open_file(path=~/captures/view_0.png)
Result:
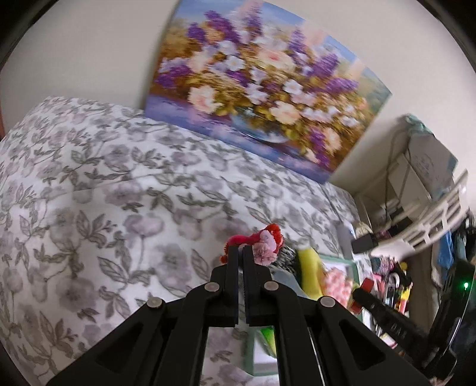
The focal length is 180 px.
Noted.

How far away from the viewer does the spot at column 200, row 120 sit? about 43.4cm
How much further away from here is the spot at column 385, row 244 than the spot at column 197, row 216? about 12.1cm
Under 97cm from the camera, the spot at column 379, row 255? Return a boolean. true
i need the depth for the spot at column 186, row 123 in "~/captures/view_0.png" about 43.7cm
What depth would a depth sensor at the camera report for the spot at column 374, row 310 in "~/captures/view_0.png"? about 13.0cm
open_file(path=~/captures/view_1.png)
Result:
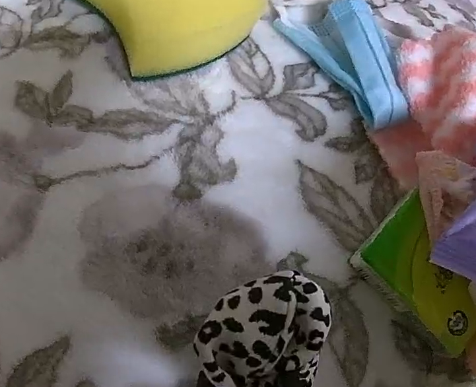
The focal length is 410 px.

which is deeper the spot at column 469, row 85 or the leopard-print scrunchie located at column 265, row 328 the spot at column 469, row 85
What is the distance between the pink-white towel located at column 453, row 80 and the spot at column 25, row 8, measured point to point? about 24.0cm
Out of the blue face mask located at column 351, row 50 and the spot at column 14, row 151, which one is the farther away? the blue face mask located at column 351, row 50
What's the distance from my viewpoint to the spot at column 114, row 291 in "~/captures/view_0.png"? about 19.7cm
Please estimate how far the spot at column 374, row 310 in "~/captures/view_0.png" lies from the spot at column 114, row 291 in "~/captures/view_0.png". about 33.3cm
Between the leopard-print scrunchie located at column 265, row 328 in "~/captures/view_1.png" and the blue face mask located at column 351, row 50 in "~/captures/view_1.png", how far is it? about 15.8cm
